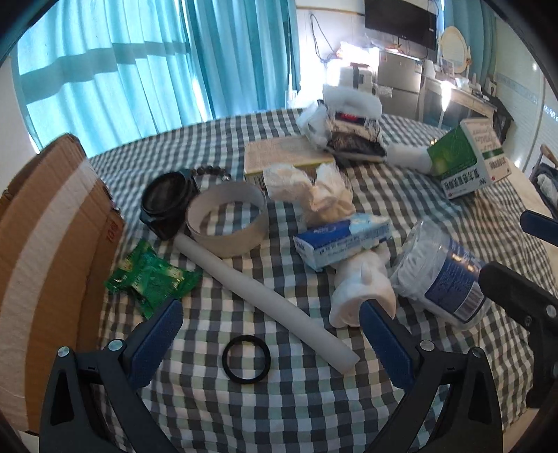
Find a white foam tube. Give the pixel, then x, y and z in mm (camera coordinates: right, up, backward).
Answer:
[265,302], at (-4, -49, -158)

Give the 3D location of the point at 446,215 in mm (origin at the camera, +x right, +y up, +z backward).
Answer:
(198, 26, -181)

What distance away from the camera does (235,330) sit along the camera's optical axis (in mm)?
155

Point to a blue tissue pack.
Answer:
[344,240]

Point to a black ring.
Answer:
[247, 360]

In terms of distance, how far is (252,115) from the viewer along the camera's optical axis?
33.6 cm

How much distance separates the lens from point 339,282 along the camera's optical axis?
0.486ft

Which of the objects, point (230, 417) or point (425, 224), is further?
point (425, 224)

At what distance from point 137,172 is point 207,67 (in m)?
1.77

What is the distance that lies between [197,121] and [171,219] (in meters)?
1.85

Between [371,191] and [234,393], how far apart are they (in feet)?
0.78

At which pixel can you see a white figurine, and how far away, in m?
[363, 289], 0.125 m

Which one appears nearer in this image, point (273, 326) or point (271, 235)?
point (273, 326)

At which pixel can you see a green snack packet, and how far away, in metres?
(152, 279), 0.164 metres

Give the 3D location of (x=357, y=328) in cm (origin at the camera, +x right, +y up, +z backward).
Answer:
(6.4, -6.6, -14.0)

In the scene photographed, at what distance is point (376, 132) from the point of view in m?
0.24

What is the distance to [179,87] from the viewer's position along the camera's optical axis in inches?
49.28

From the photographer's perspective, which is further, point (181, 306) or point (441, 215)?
point (441, 215)

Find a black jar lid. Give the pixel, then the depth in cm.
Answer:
(167, 202), 19.5 cm

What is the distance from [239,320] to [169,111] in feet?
5.38

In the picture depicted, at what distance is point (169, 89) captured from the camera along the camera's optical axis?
1.15 meters

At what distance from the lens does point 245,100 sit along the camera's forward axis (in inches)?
64.78

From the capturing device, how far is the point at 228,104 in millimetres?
1675
